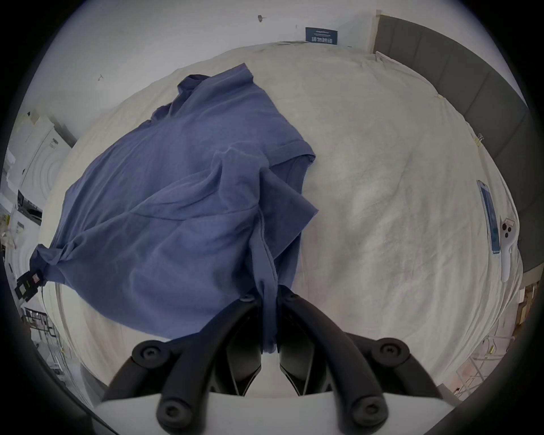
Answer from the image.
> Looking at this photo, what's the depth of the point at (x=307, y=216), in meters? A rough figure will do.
About 0.14 meters.
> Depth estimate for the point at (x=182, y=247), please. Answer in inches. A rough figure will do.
The camera is 5 inches from the point at (x=182, y=247).
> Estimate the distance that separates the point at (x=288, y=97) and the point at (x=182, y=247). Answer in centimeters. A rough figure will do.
Approximately 26 centimeters.
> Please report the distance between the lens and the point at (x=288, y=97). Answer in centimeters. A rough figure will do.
Estimated at 21 centimeters.
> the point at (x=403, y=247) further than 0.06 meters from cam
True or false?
true
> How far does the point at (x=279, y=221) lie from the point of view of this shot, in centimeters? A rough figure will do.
Approximately 13 centimeters.
